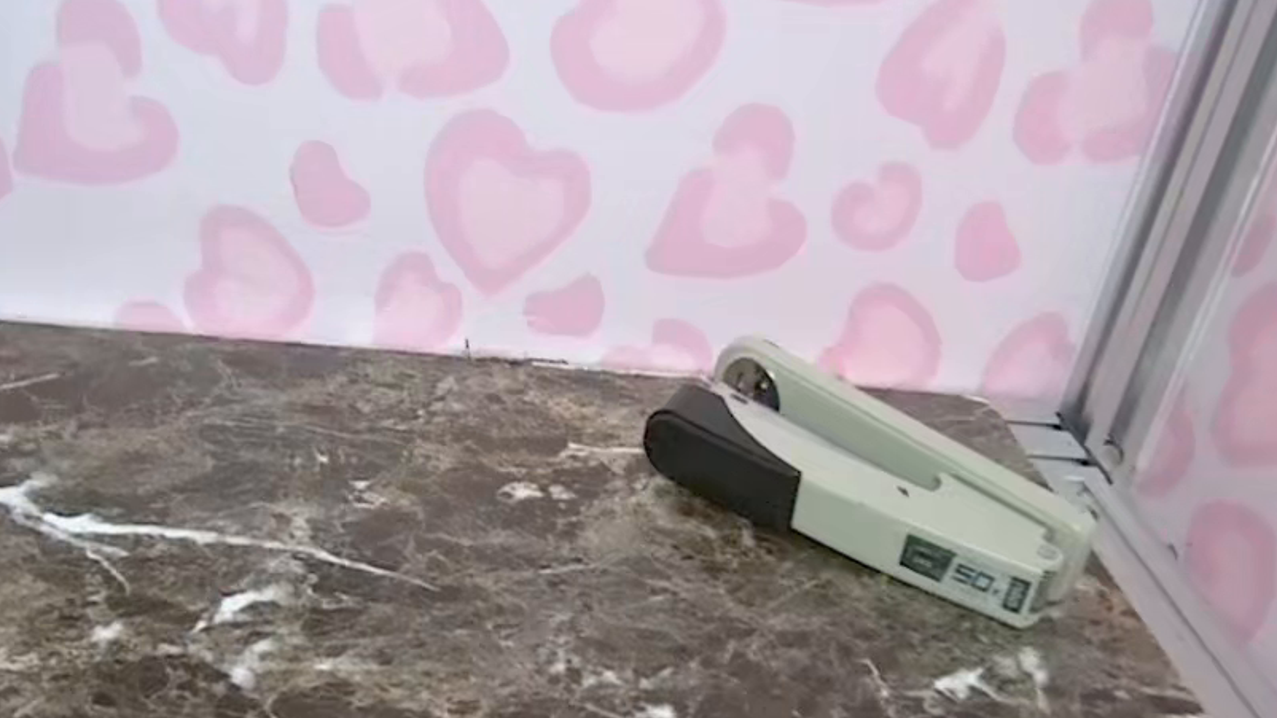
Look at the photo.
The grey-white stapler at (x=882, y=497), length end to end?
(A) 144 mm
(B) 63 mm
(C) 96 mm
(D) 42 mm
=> (A)
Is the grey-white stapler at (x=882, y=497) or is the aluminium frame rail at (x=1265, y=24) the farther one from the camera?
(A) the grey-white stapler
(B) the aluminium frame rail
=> (B)
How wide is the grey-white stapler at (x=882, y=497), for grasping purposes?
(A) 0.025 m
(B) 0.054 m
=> (B)
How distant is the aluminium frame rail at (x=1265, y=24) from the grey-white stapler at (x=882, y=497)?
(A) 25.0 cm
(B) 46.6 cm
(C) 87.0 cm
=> (A)
